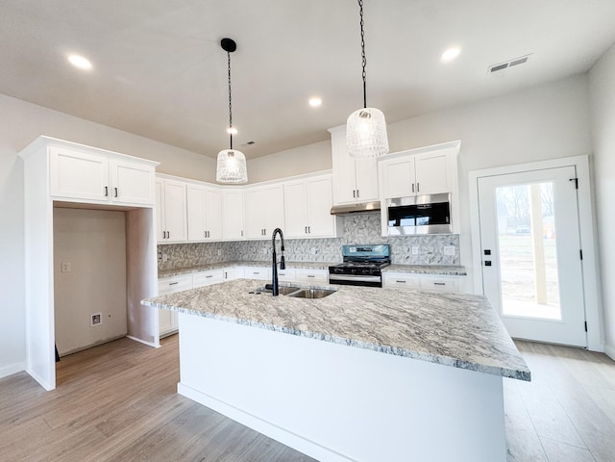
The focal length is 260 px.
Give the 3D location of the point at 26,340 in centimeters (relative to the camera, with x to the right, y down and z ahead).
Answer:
(-314, 122, 291)

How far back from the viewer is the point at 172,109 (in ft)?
10.6

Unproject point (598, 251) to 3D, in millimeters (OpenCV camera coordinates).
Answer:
(3149, 224, 2820)

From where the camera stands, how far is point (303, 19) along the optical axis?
1981 millimetres

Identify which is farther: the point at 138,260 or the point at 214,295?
the point at 138,260

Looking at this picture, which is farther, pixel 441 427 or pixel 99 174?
pixel 99 174

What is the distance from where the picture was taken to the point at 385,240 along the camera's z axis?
395cm

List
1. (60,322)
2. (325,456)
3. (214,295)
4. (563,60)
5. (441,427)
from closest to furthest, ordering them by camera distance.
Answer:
(441,427) < (325,456) < (214,295) < (563,60) < (60,322)

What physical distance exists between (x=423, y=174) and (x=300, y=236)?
206cm

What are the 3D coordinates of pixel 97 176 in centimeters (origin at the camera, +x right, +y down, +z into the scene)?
(-232, -60, 288)

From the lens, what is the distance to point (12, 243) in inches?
111

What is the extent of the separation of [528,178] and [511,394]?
2.37 meters

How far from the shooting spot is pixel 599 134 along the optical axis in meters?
2.70

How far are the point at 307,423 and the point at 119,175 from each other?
3228mm

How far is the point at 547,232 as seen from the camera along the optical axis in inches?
119

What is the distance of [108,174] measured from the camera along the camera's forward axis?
2.97m

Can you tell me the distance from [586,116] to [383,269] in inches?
109

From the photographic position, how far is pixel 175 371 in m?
2.76

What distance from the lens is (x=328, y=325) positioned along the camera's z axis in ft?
4.42

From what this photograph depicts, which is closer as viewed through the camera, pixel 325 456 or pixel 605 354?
pixel 325 456

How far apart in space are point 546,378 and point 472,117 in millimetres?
3005

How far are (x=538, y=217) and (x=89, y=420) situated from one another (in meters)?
4.84

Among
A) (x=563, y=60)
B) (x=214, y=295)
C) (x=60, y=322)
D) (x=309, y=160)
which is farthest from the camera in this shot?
(x=309, y=160)
